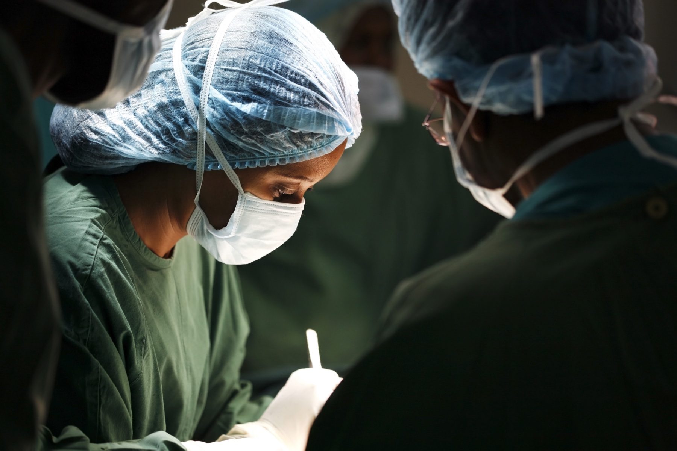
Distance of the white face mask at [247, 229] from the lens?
96.8 cm
